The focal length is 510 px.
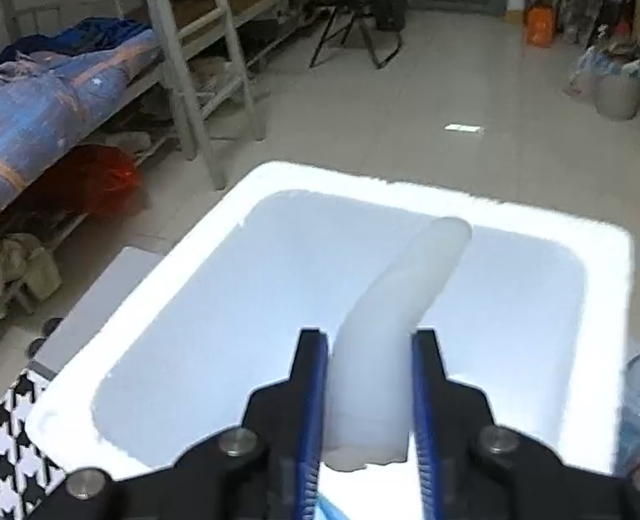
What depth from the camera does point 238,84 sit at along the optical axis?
1921 mm

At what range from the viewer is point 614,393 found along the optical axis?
132mm

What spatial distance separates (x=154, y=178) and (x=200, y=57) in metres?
0.74

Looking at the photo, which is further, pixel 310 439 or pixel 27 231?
pixel 27 231

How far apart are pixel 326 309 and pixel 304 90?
7.828 feet

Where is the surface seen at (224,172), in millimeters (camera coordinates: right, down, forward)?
(-381, -340, 1974)

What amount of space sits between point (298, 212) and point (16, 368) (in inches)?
57.58

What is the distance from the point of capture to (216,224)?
0.720 feet

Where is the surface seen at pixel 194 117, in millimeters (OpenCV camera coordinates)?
(-445, -488, 1696)

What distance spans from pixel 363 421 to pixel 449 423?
0.03m

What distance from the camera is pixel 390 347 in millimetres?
126

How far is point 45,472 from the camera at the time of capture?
301 millimetres

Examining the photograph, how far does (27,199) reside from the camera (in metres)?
1.63

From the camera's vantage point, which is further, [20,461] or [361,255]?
[20,461]

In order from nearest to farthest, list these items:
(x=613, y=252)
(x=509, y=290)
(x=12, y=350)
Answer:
(x=613, y=252) < (x=509, y=290) < (x=12, y=350)

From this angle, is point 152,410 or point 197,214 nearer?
point 152,410

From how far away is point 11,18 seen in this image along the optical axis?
6.248 feet

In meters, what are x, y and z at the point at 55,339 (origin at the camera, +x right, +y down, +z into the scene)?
(-0.229, 0.072, 0.393)

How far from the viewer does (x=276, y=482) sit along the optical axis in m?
0.08

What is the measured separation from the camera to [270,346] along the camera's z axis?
0.821ft

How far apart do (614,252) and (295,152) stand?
191.7 cm

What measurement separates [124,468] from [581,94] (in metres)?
2.61

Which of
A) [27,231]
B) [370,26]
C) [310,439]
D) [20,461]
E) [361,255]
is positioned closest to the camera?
[310,439]
